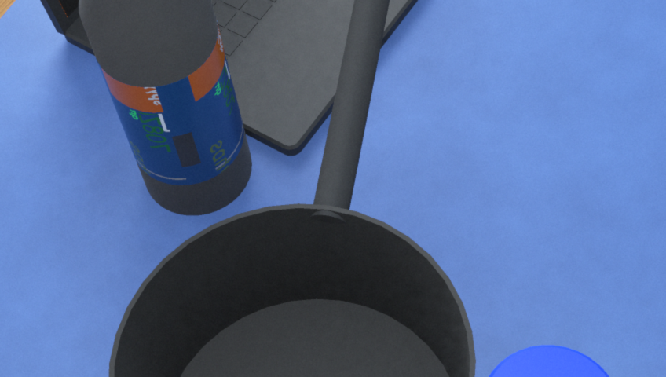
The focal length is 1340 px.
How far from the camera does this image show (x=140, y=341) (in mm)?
773

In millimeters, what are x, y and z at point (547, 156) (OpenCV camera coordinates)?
(146, -22, 913)

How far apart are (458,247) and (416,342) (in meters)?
0.076

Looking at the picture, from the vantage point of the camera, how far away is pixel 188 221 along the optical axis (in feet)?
2.988

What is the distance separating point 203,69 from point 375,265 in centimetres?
15.6

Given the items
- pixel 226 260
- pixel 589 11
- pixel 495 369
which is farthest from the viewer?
pixel 589 11

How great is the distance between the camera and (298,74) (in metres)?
0.953

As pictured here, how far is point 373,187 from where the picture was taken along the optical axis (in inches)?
35.93

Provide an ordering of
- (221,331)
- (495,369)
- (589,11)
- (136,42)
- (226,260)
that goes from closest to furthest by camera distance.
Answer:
(495,369) < (136,42) < (226,260) < (221,331) < (589,11)

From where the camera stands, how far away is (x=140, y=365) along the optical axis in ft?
2.560

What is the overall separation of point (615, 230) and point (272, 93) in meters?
0.256

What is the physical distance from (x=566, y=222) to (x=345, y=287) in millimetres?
157

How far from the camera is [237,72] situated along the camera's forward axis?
37.74 inches

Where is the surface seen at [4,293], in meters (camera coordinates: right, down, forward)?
(-0.220, 0.070, 0.894)

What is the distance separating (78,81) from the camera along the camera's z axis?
98.2 cm

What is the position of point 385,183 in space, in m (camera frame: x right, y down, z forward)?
(0.036, -0.003, 0.913)

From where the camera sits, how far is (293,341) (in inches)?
33.58

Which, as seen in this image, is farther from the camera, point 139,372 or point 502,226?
point 502,226

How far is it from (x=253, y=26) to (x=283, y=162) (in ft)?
0.377

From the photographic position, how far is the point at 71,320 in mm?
879

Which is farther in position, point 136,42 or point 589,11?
point 589,11

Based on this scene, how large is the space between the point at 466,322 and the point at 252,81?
0.300 m

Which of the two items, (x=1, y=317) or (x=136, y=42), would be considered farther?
(x=1, y=317)
